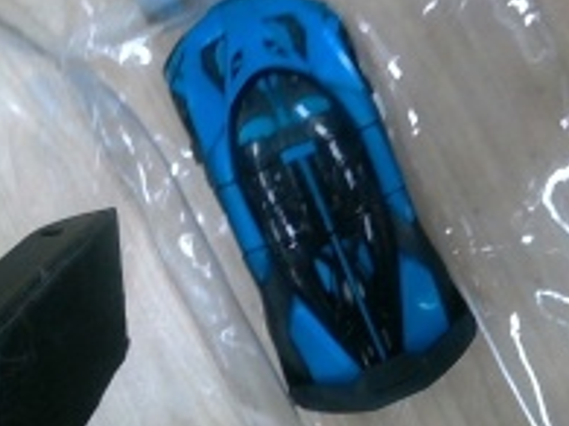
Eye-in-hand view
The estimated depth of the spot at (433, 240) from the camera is 24.5 cm.
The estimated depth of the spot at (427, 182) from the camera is 24.5 cm.
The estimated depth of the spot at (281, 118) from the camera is 21.8 cm.
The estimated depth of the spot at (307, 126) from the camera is 21.7 cm.
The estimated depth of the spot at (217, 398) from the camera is 24.5 cm.
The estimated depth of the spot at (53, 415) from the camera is 7.6 cm.
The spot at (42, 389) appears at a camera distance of 7.4 cm.
